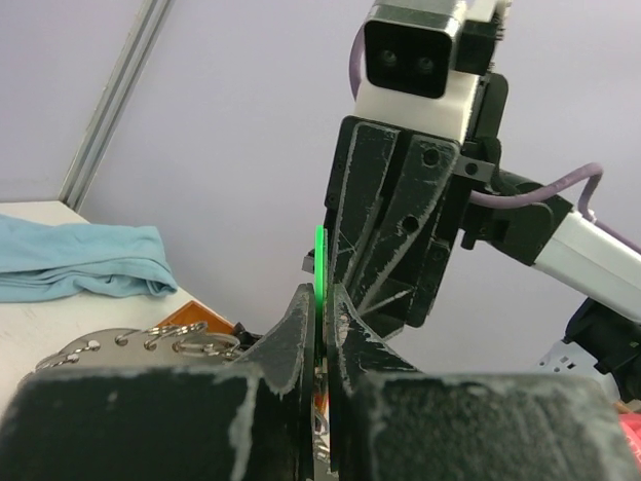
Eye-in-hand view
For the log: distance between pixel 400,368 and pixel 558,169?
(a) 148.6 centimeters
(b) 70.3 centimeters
b
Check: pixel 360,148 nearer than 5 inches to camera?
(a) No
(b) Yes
a
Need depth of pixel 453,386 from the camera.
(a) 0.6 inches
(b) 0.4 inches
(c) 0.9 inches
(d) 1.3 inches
d
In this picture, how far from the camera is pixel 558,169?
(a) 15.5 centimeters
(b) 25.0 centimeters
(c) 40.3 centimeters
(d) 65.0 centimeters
d
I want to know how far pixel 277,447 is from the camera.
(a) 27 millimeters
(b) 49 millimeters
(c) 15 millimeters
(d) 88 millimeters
b
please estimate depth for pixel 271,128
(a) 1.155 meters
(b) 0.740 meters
b
